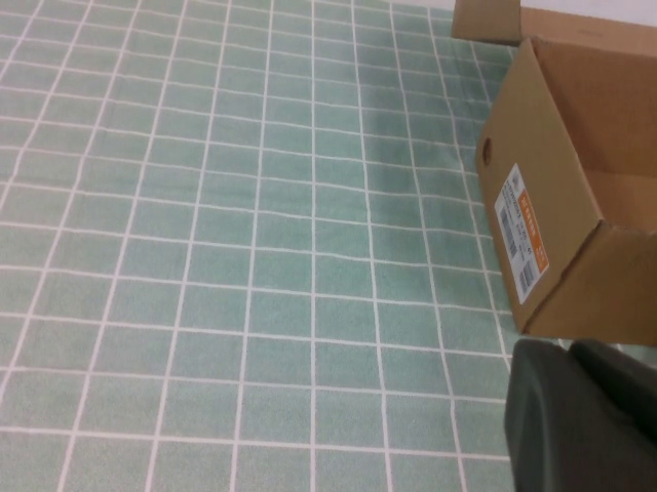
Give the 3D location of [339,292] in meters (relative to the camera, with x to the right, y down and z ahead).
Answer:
(0.011, 0.028, 0.465)

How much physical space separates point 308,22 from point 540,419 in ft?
2.264

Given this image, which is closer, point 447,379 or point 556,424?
point 556,424

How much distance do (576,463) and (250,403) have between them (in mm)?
344

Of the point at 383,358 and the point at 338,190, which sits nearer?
the point at 383,358

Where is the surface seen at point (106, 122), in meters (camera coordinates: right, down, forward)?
(-0.193, -0.118, 0.552)

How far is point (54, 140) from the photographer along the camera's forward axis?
0.528 m

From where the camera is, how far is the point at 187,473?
1.198 feet

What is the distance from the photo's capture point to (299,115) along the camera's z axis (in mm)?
597

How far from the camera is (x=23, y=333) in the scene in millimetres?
408

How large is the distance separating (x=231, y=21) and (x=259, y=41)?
0.047 meters

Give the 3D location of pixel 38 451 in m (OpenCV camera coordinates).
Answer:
(-0.165, 0.114, 0.361)

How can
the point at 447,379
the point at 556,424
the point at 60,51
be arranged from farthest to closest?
1. the point at 60,51
2. the point at 447,379
3. the point at 556,424

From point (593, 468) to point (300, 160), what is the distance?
502 millimetres

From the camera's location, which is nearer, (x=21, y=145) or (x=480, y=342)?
(x=480, y=342)

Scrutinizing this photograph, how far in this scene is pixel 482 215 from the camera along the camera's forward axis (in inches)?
21.31

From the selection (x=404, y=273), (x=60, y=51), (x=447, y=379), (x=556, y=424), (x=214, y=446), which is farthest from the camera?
(x=60, y=51)

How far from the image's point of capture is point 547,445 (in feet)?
0.247

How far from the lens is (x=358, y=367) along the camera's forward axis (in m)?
0.426

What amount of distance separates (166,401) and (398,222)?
9.41 inches

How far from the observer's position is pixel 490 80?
0.682 m

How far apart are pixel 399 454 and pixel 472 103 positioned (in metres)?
0.400

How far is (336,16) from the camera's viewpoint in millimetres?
725
